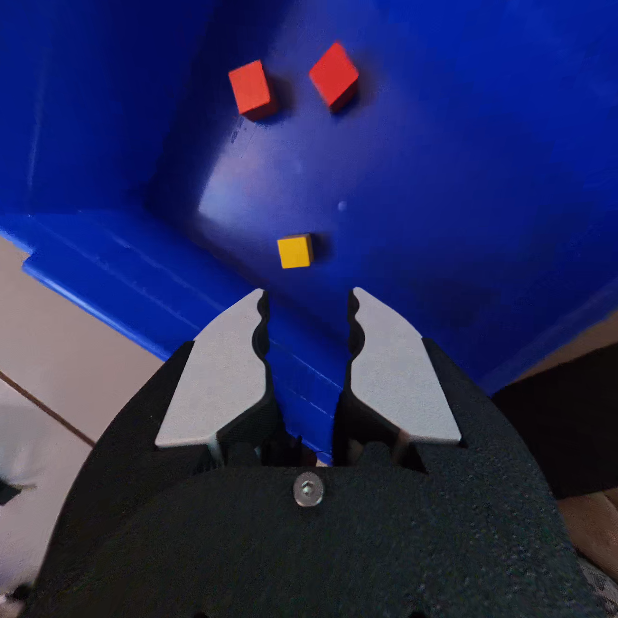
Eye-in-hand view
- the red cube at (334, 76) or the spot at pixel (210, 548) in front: spot at pixel (210, 548)
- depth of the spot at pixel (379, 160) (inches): 6.7
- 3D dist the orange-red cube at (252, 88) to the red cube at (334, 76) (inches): 1.8
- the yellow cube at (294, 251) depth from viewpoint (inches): 7.1
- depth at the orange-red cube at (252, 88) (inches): 5.9
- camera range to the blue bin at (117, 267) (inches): 5.9
